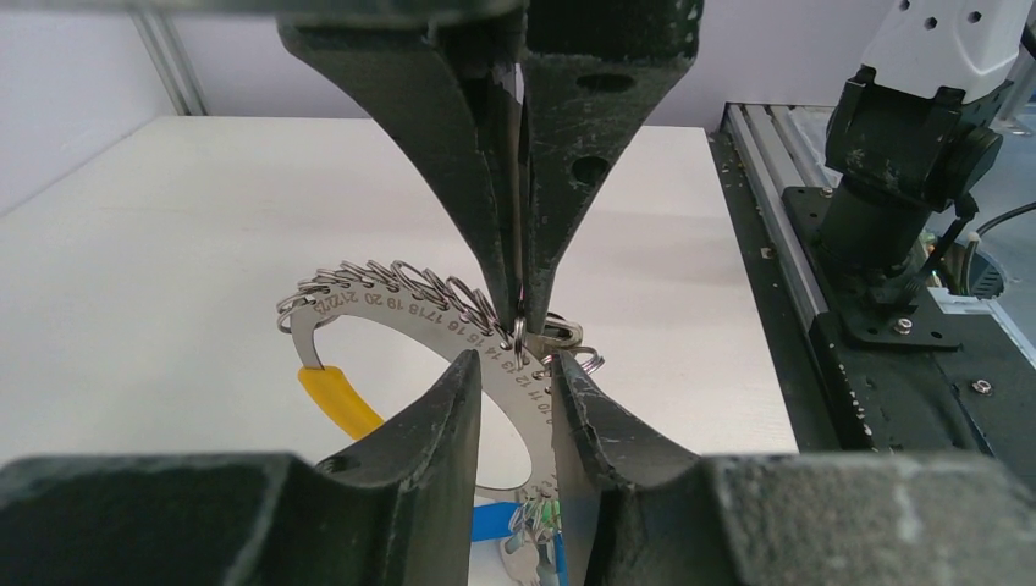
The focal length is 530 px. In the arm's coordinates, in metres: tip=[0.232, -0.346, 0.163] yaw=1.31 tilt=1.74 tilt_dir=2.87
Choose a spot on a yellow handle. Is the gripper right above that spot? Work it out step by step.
Yellow handle: at (354, 414)
Going straight down, the gripper lands at: (514, 358)
Offset right in the image ≈ -0.065 m
Offset up in the image ≈ 0.023 m (as if seen from straight overhead; perspective puts the point's pixel below the landing spot)
Image right, in the arm's axes = (cos(yaw), sin(yaw)) = (cos(1.31), sin(1.31)) = (0.258, 0.966)
Image up, in the arm's axes = (-sin(yaw), cos(yaw)) = (-0.966, 0.258)
Move = offset right × image right + offset up × image up = -0.065 × (0.258, 0.966) + 0.023 × (-0.966, 0.258) = (-0.039, -0.057) m
New position = tip + move = (0.232, -0.346) + (-0.039, -0.057) = (0.193, -0.403) m
Length of the move = √((-0.039)² + (-0.057)²) = 0.069 m
Lined up (within 0.02 m)? 0.069 ≥ 0.02, so no
